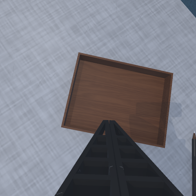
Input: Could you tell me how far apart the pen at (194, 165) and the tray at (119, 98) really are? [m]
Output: About 0.184 m apart.
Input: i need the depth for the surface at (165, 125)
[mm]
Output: 292 mm from the camera.
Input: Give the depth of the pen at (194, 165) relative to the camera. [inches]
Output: About 12.0 in.
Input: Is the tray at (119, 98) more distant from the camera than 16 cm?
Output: Yes.
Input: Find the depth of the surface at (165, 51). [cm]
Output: I'd estimate 34.9 cm.
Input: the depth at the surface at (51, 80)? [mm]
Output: Its depth is about 314 mm.
